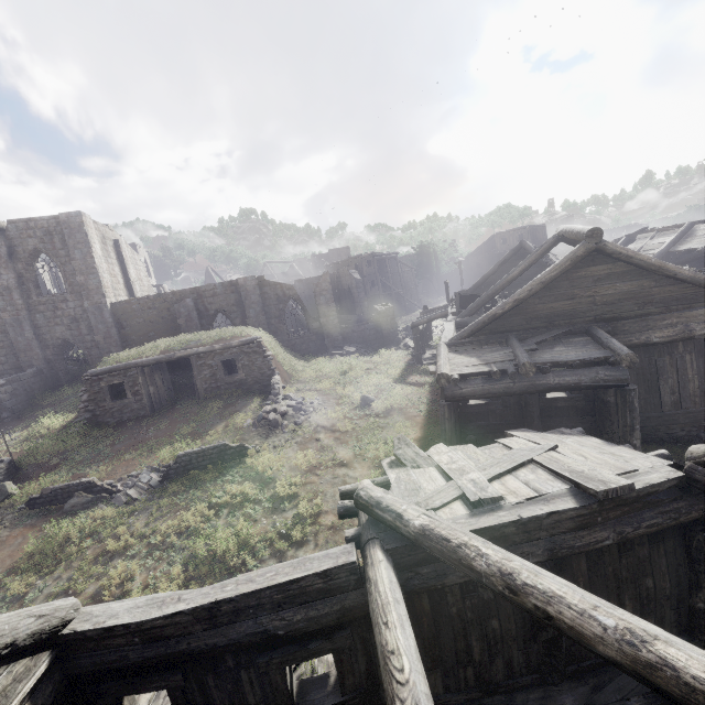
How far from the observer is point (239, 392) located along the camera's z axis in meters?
18.0

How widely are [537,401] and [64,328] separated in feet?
92.8

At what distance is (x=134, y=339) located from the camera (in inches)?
974

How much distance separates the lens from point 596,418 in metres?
11.0

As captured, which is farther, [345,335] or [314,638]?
[345,335]

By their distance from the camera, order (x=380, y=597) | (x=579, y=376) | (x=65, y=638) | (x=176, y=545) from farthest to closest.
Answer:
(x=176, y=545) → (x=579, y=376) → (x=65, y=638) → (x=380, y=597)

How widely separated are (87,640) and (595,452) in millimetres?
8027

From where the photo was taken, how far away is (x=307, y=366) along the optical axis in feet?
74.9

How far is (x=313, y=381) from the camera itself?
19.7 meters

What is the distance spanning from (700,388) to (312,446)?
12.4 m

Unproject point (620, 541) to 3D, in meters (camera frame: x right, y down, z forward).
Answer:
(3.75, 2.64, 4.93)

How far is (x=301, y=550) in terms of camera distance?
9.56 meters

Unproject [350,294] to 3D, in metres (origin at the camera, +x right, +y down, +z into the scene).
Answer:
(-0.18, -6.40, 39.03)

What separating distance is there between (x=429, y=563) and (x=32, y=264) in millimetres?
29763

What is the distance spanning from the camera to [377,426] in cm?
1444

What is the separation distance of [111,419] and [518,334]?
18.7 meters

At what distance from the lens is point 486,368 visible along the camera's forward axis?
33.0ft

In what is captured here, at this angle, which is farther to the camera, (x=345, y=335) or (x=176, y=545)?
(x=345, y=335)

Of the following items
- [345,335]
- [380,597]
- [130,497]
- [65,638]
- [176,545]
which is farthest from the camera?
[345,335]

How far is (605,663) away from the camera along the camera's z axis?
17.9 feet

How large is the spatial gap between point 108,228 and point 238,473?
25.0 metres

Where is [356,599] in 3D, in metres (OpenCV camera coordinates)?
(0.05, 3.27, 4.66)

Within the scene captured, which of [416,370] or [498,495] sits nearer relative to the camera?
[498,495]
